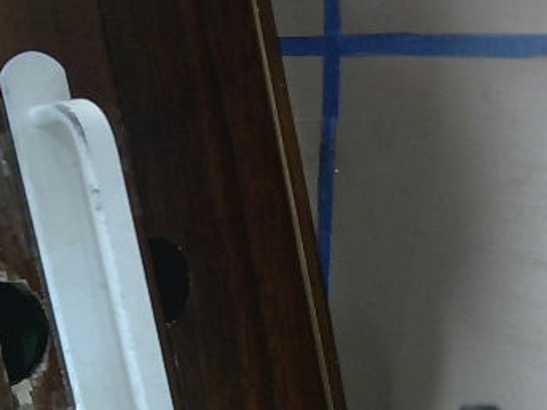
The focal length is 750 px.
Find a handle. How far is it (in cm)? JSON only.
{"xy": [93, 337], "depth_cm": 28.6}
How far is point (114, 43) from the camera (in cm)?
31.5
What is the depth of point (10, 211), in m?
0.275
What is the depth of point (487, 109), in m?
0.319
